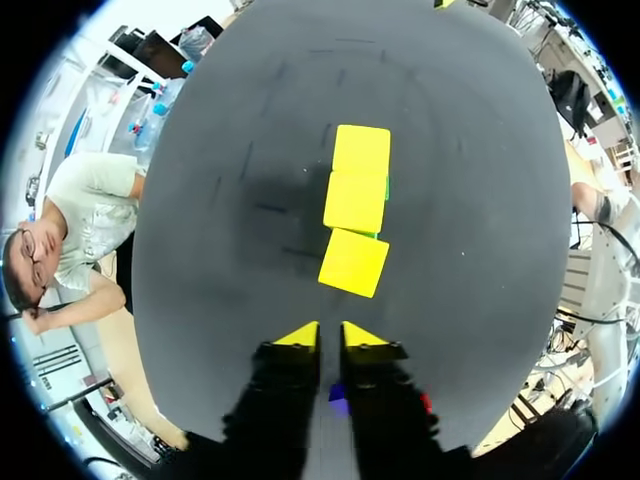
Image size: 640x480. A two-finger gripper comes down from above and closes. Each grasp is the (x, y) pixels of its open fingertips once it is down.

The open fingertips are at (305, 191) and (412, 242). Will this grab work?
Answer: Yes

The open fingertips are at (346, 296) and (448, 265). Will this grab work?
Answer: No

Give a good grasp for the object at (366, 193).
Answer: [[315, 209], [397, 215]]

